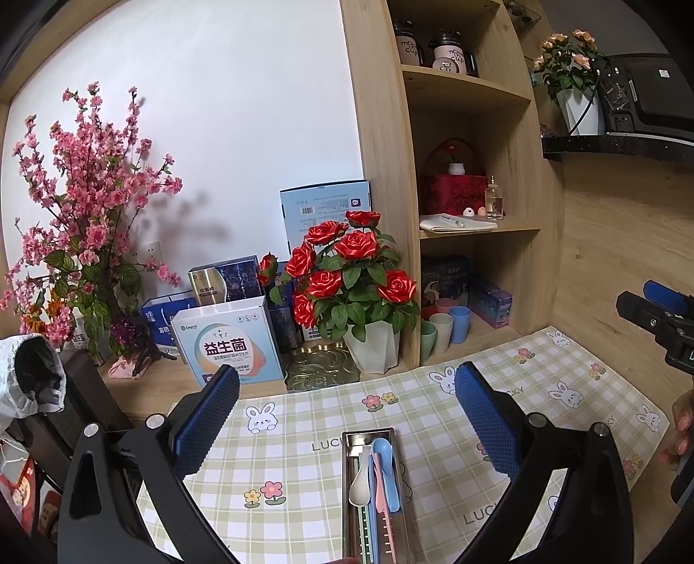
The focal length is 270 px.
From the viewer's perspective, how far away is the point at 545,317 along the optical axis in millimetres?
716

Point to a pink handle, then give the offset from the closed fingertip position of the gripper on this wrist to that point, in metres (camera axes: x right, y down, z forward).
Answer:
(381, 496), offset (0.058, 0.301, 0.203)

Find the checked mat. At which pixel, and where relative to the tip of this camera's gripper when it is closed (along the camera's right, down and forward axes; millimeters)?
(304, 417), offset (-92, 255, 417)

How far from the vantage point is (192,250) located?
2.735ft

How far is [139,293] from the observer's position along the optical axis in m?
0.84

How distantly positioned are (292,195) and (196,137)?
0.43 metres

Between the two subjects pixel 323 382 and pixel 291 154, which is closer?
pixel 323 382

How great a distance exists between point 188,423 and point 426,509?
0.43m

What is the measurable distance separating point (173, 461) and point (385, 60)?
686 millimetres

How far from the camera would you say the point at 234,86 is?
65.7 centimetres

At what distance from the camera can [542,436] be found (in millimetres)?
55

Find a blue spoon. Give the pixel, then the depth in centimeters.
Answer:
(386, 471), 37.5 centimeters

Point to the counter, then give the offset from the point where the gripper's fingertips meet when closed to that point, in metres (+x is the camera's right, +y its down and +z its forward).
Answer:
(169,382), offset (-0.587, 0.280, 0.583)

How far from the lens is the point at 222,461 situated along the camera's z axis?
1.389 feet

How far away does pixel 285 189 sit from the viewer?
2.463ft

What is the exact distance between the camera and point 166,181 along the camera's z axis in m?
0.57

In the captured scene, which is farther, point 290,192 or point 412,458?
point 290,192

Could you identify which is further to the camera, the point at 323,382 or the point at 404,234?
the point at 323,382

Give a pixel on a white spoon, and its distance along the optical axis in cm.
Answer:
(360, 488), 35.1 cm

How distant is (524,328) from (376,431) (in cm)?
62.0

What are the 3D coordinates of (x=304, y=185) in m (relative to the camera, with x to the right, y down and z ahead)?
(-0.133, -0.338, 0.825)

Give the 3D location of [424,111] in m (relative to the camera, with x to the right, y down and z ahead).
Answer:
(0.261, -0.583, 0.716)
